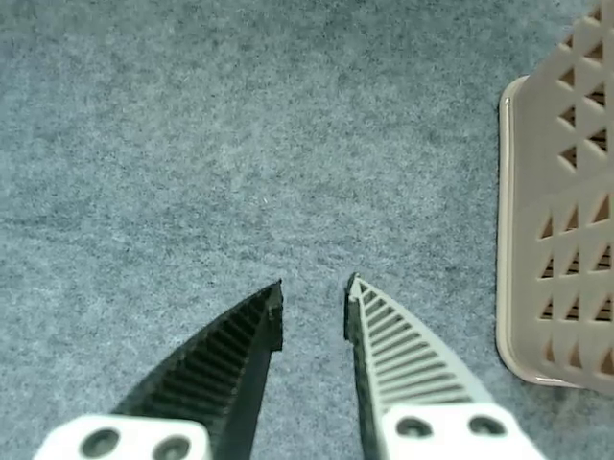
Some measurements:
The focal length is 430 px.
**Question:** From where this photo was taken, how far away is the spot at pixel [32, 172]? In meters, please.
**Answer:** 0.199

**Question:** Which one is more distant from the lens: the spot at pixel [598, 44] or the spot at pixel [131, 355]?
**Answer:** spot at pixel [131, 355]

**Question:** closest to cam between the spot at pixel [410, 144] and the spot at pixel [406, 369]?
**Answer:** spot at pixel [406, 369]

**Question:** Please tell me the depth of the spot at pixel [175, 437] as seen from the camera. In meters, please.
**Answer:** 0.071

